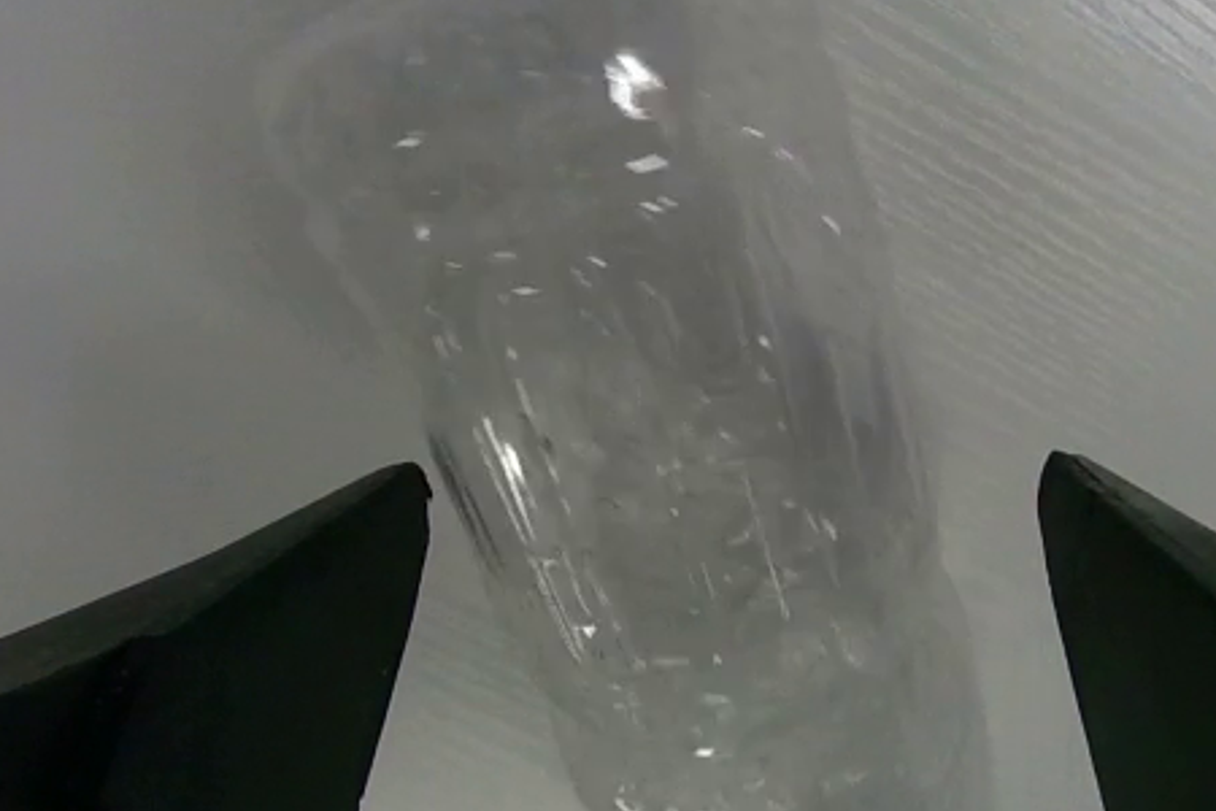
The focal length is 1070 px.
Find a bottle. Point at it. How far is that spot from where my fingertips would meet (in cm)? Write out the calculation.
Where the fingertips would meet: at (732, 481), depth ≈ 14.9 cm
Bottle: at (568, 158), depth ≈ 16.7 cm
Forward = object depth - fingertip depth = 16.7 - 14.9 = 1.8 cm
Right of the fingertips ≈ -2.6 cm
Down from the fingertips ≈ -4.8 cm
Distance = √(forward² + right² + down²) = √(1.8² + (-2.6)² + (-4.8)²) = 5.7 cm
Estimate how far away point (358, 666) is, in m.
0.124
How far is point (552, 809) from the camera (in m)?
0.216
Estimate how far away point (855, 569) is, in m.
0.192
